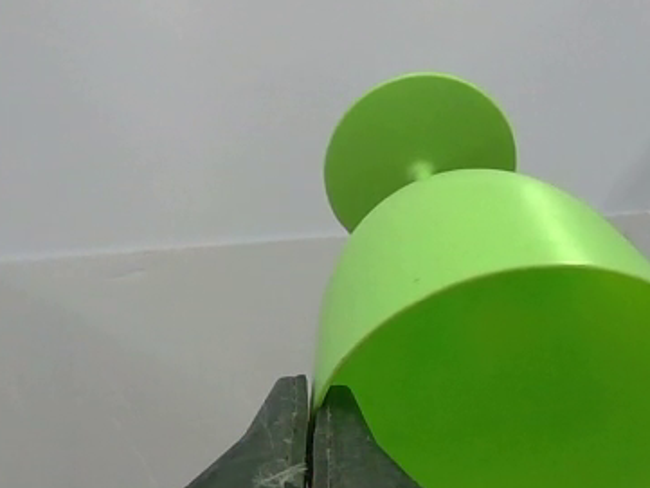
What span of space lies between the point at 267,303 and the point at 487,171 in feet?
1.101

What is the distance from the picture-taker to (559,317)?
0.552 ft

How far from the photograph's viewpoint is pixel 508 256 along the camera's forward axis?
122 millimetres

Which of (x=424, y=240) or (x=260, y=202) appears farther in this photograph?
(x=260, y=202)

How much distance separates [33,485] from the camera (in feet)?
1.442

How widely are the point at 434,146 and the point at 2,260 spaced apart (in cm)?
31.7

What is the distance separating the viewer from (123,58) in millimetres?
493

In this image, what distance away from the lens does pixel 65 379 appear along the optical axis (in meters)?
0.454

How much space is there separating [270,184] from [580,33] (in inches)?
10.99

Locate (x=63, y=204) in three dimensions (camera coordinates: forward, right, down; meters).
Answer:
(0.472, -0.174, -0.026)

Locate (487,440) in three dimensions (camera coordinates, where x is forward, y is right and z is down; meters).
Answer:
(0.170, 0.040, 0.048)

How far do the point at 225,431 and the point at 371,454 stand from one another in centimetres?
39.4

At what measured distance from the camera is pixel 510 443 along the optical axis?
0.551 feet

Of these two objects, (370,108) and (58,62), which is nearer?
(370,108)

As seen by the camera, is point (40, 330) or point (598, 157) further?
point (598, 157)

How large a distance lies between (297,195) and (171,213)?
0.293 feet

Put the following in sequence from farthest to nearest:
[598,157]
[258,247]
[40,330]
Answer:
[598,157], [258,247], [40,330]

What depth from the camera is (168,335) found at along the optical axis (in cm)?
47.4

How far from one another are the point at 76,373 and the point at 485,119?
1.054ft

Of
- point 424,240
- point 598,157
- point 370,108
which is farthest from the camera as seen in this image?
point 598,157

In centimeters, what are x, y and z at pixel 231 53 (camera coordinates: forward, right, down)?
(51.1, -6.6, -13.3)

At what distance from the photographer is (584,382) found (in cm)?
16.4

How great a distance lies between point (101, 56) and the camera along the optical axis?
0.490m
